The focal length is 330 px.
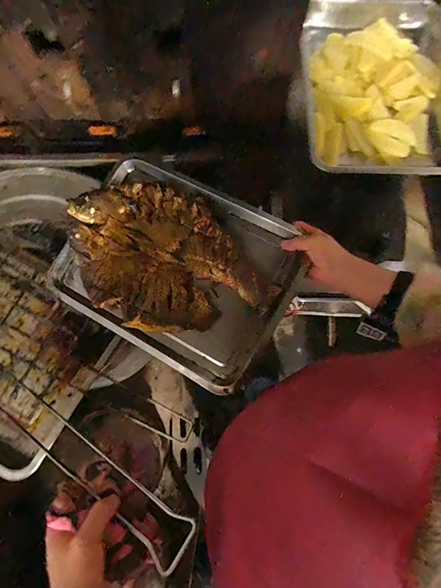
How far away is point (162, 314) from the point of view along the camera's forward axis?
524 mm

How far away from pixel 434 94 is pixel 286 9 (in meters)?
0.313

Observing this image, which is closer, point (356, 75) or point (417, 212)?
point (356, 75)

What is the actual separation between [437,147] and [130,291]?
598 mm

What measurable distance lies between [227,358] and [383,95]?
55.9 centimetres

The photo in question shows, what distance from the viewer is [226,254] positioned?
533 mm

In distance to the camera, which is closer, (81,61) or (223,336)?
(223,336)

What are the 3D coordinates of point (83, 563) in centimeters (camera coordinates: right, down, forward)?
(-13.8, 27.1, 32.8)

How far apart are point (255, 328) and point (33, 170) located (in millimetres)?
630

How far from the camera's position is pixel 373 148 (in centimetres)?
59.1

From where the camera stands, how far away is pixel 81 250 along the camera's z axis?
1.838 ft

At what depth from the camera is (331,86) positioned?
61.5cm

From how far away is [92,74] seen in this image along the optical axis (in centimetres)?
62.1

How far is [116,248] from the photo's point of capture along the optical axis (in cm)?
56.2

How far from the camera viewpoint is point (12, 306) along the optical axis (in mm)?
661

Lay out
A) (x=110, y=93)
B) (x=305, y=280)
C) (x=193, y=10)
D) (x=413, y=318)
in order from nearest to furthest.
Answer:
(x=413, y=318), (x=305, y=280), (x=193, y=10), (x=110, y=93)

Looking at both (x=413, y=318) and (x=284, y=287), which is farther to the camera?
(x=284, y=287)

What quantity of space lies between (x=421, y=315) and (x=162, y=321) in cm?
37.0

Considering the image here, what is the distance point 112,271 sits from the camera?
1.798 feet

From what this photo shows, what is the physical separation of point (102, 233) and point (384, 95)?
574 millimetres

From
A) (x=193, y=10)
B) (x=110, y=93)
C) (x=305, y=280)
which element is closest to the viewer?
(x=305, y=280)

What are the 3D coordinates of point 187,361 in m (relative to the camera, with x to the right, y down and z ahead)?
(-0.052, 0.107, 0.514)

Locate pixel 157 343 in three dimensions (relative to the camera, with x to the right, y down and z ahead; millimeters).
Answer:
(-101, 79, 523)
